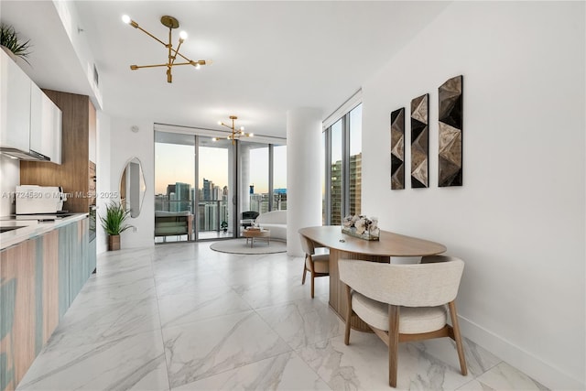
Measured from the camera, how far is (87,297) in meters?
2.97

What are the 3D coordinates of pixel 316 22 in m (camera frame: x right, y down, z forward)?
(0.22, -1.63, 2.56)

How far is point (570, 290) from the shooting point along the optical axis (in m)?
1.51

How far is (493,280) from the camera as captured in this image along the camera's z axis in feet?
6.40

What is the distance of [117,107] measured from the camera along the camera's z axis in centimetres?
500

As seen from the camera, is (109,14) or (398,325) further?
(109,14)

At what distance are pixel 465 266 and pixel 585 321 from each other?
740 millimetres

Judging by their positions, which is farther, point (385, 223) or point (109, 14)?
point (385, 223)

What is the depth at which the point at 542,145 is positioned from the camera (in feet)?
5.35

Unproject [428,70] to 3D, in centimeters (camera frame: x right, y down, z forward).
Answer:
(128, -119, 258)

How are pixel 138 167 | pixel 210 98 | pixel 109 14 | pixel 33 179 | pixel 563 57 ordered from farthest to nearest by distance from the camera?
1. pixel 138 167
2. pixel 210 98
3. pixel 33 179
4. pixel 109 14
5. pixel 563 57

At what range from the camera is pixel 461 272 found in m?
1.66

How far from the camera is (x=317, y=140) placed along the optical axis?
5004 mm

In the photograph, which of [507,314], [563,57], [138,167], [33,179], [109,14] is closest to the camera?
[563,57]

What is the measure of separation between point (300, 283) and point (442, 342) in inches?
70.1

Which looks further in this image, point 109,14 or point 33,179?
point 33,179

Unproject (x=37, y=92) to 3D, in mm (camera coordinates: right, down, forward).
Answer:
(-2388, -957, 2543)

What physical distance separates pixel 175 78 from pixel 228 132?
2.92m

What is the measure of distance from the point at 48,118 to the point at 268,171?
4865 mm

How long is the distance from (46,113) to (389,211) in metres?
3.85

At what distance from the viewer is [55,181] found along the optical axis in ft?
10.8

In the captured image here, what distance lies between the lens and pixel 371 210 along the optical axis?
358 cm

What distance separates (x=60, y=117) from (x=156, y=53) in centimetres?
142
